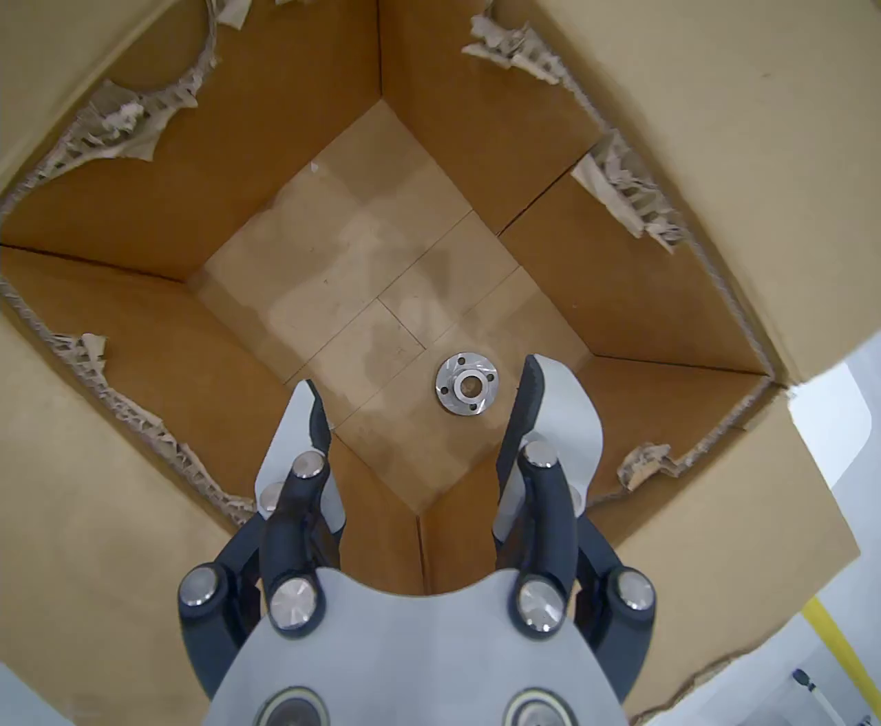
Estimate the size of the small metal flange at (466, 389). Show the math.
True size ≈ 5.7 cm
Edge pixels: (466, 352), (466, 415)
Apparent size = 415 - 352 = 63 px
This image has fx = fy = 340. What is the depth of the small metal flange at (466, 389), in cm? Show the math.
Depth = focal length × true size / apparent size = 340 × 5.7 / 63 = 30.8 cm
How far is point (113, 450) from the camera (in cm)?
13.3
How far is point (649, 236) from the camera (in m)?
0.161
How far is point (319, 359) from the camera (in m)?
0.292
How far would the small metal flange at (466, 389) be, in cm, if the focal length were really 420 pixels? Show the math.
Depth = focal length × true size / apparent size = 420 × 5.7 / 63 = 38.0 cm
